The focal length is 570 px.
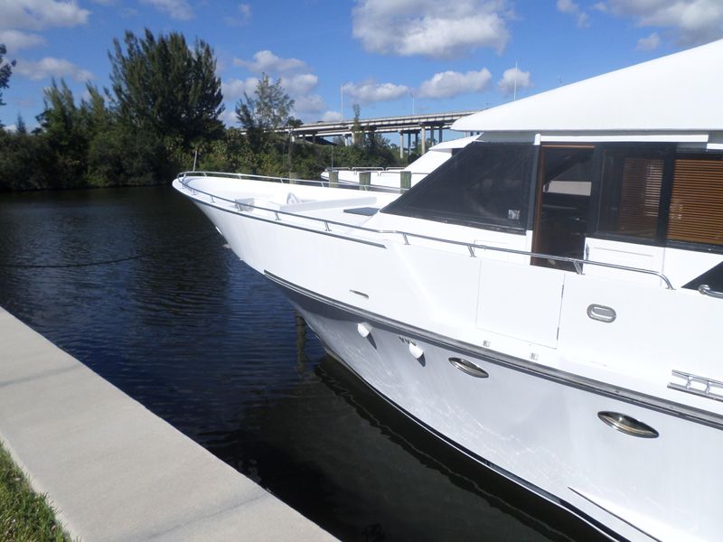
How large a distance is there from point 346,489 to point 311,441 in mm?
941

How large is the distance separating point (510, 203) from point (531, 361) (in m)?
1.33

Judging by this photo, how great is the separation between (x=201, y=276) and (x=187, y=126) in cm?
4209

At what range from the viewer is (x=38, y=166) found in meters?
42.2

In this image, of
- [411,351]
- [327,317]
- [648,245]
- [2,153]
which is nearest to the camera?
[648,245]

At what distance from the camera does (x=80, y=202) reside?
30906mm

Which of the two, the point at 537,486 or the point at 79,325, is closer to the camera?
the point at 537,486

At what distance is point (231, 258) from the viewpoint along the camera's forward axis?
46.4ft

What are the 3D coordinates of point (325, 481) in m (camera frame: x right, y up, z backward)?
(-0.32, -1.91, -5.21)

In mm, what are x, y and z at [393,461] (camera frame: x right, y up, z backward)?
(310, -1837, -5539)

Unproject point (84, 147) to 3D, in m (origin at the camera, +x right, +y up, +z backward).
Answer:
(-23.07, 10.27, -47.78)

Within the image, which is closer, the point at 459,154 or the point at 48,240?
the point at 459,154

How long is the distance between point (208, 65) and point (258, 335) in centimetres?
4828

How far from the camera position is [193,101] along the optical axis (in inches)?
1966

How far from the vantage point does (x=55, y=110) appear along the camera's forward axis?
1913 inches

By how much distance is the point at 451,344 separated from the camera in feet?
14.2

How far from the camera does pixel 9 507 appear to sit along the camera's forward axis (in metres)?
3.34

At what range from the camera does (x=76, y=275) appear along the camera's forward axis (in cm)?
1273

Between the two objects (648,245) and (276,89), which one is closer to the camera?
(648,245)

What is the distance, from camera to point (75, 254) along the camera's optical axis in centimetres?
1521

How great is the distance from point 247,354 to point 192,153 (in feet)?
149

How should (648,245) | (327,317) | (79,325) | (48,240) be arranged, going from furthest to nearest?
(48,240), (79,325), (327,317), (648,245)

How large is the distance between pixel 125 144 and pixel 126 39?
10.1 m
